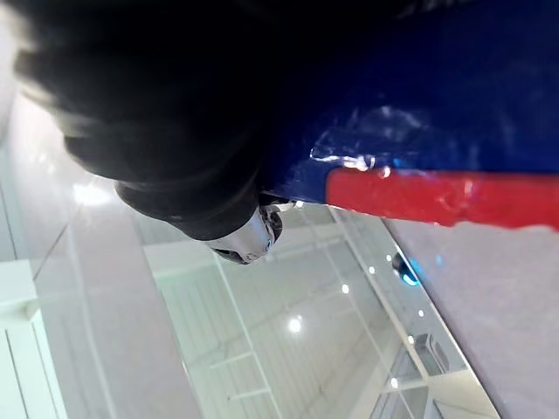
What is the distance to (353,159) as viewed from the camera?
62 mm

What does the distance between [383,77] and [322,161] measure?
0.022m

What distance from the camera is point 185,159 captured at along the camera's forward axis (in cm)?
6.0

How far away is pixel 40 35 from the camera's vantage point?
0.125ft

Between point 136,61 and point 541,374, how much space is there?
46.2 cm

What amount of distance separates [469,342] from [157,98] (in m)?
0.433

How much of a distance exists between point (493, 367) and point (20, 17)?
1.544 ft

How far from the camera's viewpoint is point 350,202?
65 mm

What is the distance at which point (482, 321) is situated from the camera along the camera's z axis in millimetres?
324

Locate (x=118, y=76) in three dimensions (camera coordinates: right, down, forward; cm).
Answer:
(-2.6, -2.4, 4.5)

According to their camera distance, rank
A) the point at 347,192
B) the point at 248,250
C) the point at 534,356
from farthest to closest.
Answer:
the point at 534,356 → the point at 248,250 → the point at 347,192

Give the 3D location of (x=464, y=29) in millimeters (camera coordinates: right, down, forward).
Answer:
(31, -31, 42)

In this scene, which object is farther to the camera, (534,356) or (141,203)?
(534,356)

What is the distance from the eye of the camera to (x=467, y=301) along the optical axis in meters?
0.331

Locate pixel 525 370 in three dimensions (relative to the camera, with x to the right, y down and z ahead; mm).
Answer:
(297, 176, 302)

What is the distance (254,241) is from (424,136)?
6.2 cm

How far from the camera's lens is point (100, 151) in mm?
55

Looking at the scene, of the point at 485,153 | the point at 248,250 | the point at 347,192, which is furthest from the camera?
the point at 248,250

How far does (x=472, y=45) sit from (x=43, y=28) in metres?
0.066

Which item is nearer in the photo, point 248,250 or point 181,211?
point 181,211

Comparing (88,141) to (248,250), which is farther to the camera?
(248,250)

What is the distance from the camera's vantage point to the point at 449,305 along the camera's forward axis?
0.344m

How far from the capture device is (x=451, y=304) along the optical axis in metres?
0.343
